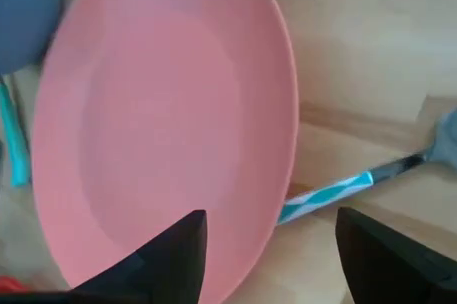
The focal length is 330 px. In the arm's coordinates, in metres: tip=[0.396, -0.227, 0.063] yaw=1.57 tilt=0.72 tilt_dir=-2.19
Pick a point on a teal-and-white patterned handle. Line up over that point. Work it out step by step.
Teal-and-white patterned handle: at (332, 192)
Spot straight below the gripper: (339, 205)
Gap right in the image ≈ 0.000 m
Gap up in the image ≈ 0.007 m
Image right, in the arm's axes = (cos(yaw), sin(yaw)) = (cos(1.57), sin(1.57)) = (0.001, 1.000)
Image up, in the arm's axes = (-sin(yaw), cos(yaw)) = (-1.000, 0.001)
Move = gap right × image right + gap up × image up = 0.000 × (0.001, 1.000) + 0.007 × (-1.000, 0.001) = (-0.007, 0.000) m
Goal = tip + move = (0.396, -0.227) + (-0.007, 0.000) = (0.389, -0.227) m
Length of the move = √((-0.007)² + 0.000²) = 0.007 m
Already lined up (within 0.02 m)? 0.007 < 0.02, so yes
